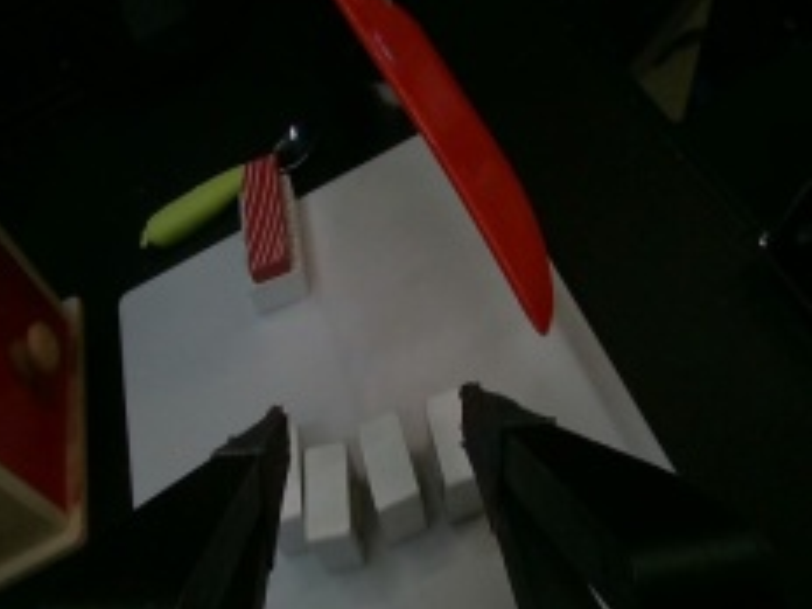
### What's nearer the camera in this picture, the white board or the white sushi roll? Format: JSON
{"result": "white sushi roll"}

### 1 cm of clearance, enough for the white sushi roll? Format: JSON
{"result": false}

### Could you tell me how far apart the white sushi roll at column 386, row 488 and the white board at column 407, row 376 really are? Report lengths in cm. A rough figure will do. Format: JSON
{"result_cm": 8}

